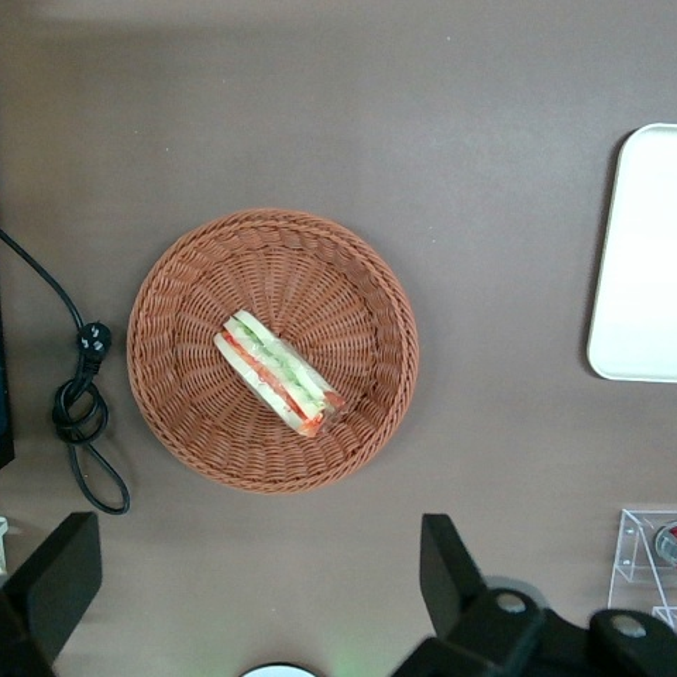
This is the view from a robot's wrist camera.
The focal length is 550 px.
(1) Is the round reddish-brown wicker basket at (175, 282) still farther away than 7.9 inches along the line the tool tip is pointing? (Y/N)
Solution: Y
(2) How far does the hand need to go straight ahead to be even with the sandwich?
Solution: 13.7 inches
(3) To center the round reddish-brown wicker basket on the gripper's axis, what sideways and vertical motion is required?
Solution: left: 4.7 inches; up: 2.0 inches
